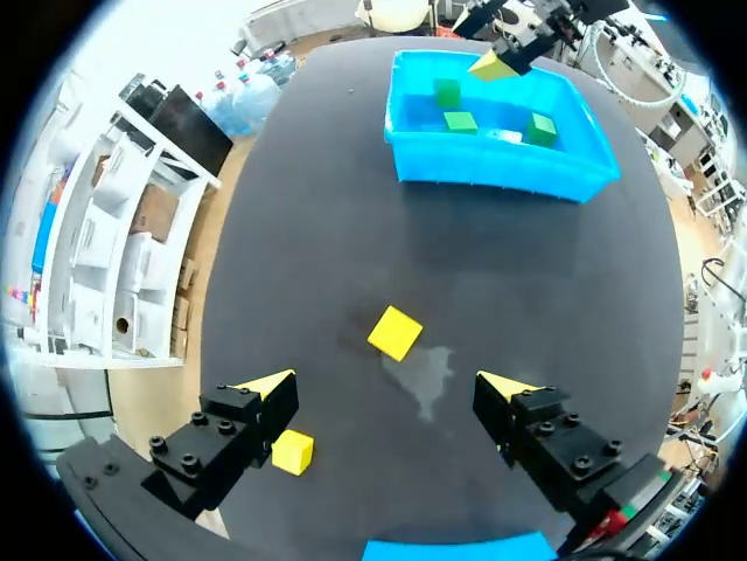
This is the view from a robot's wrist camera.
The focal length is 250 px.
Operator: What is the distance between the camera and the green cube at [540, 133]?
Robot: Looks like 0.20 meters.
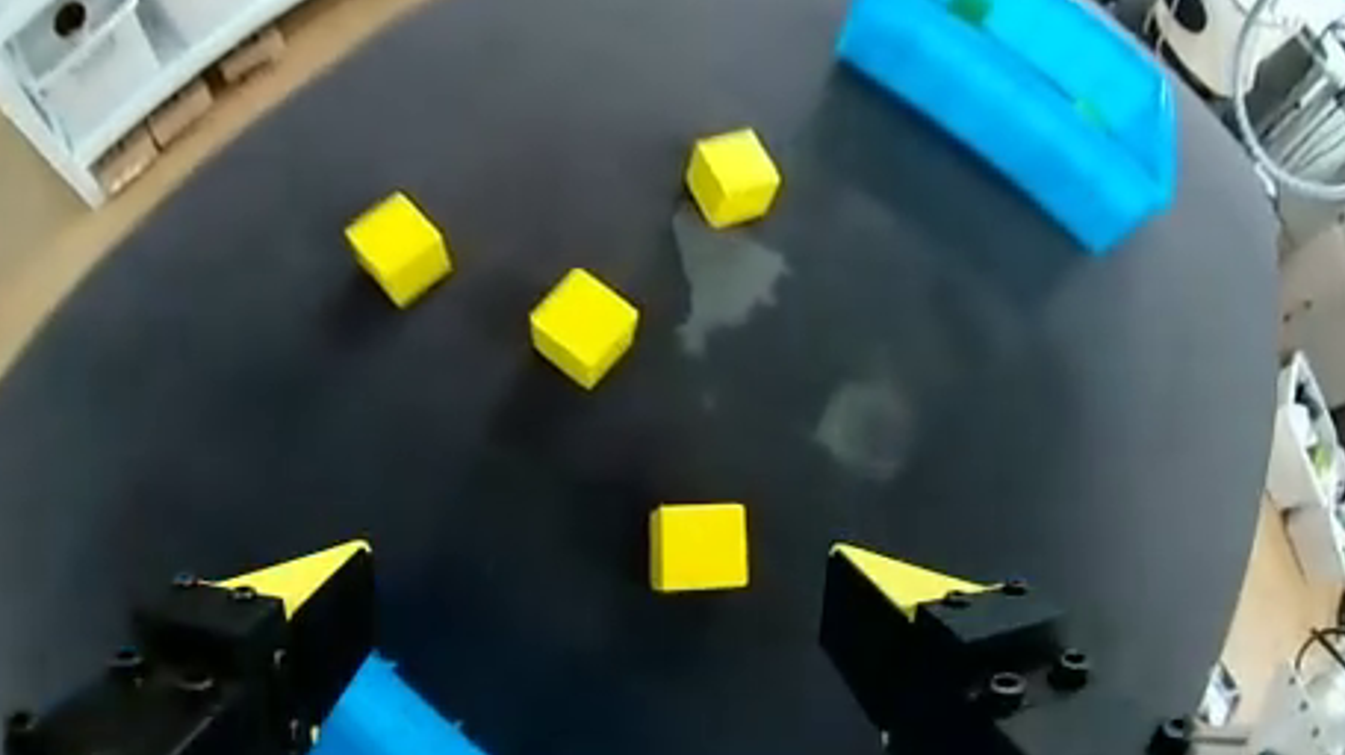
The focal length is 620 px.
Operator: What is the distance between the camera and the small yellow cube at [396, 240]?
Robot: Looks like 0.25 meters.
